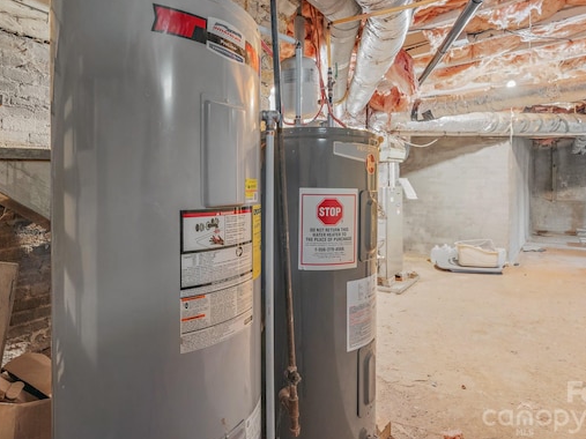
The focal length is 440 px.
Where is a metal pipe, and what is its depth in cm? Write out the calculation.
Position in the image: (289, 298)
Edge pixels: (280, 127), (294, 434)
Span in the image = √((294 − 280)² + (434 − 127)²) = 307 px
Real span ≈ 118.7 cm
Depth = focal length × real span ÷ span in the image = 440 × 118.7 ÷ 307 = 170.1 cm
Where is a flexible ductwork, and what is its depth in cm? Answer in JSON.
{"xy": [549, 92], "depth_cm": 430.8}
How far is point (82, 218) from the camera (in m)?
1.235
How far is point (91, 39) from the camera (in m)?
1.222
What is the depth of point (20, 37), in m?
2.313
